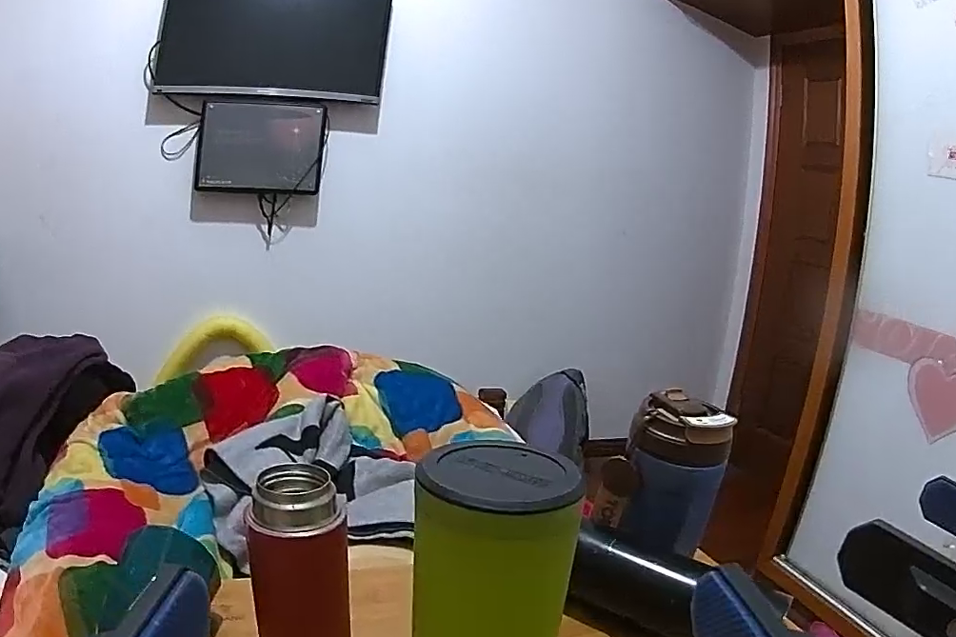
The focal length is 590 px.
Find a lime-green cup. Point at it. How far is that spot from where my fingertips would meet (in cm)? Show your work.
Where the fingertips would meet: pixel (451, 558), depth: about 13.1 cm
Lime-green cup: pixel (497, 508), depth: about 19.7 cm
Ahead = object depth - fingertip depth = 19.7 - 13.1 = 6.6 cm
Right of the fingertips: about 1.6 cm
Down from the fingertips: about 0.0 cm
Distance = sqrt(ahead^2 + right^2 + down^2) = sqrt(6.6^2 + 1.6^2 + 0.0^2) = 6.8 cm
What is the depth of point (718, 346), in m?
2.602
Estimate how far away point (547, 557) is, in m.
0.206
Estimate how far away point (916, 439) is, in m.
1.141
